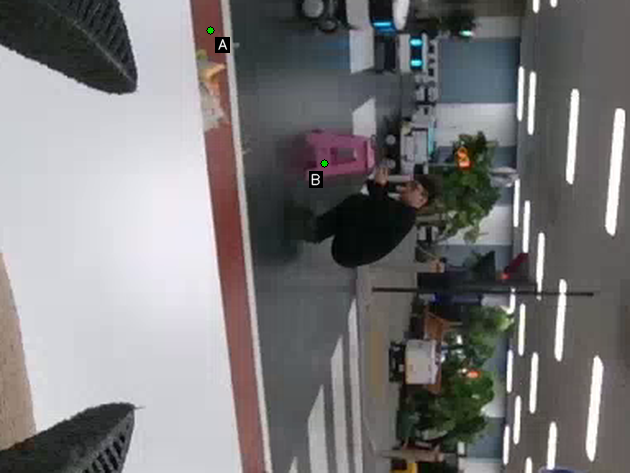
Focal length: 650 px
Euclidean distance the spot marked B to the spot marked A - 2.02 meters
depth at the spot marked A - 2.89 meters
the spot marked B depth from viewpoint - 4.80 meters
